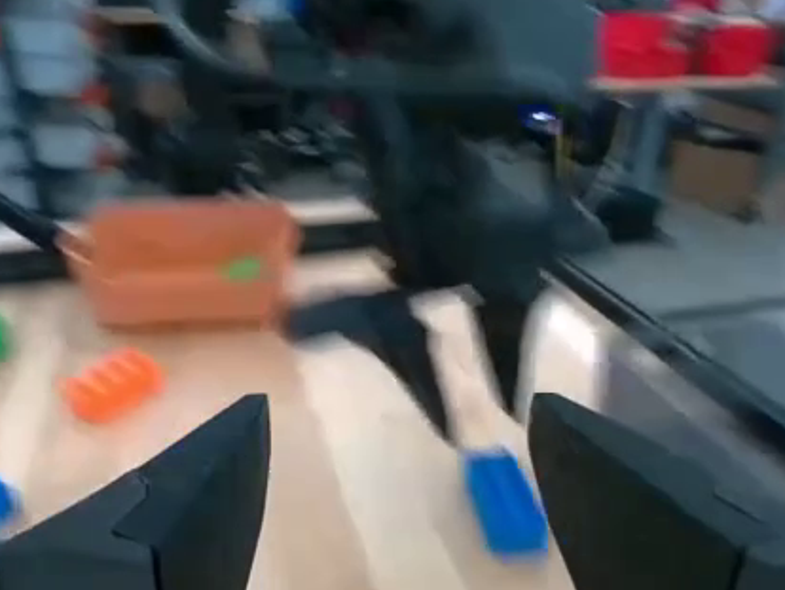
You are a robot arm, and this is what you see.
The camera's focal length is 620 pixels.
Q: If a robot asked for the rightmost of the orange block @ (114, 386) and the blue block @ (511, 515) picked the orange block @ (114, 386), did it make a mistake? Format: JSON
A: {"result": "yes"}
Q: Reading the photo row by row from the top, which of the orange block @ (114, 386) or the blue block @ (511, 515) would you reach first? Format: JSON
A: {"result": "the orange block"}
Q: If a slot were just wide enough for the orange bin @ (156, 251) to pass through, could the orange block @ (114, 386) pass through it too? Format: JSON
A: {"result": "yes"}
Q: Should I tell a person facing the camera to turn to their left from the orange block @ (114, 386) to find the blue block @ (511, 515)? Format: JSON
A: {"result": "yes"}
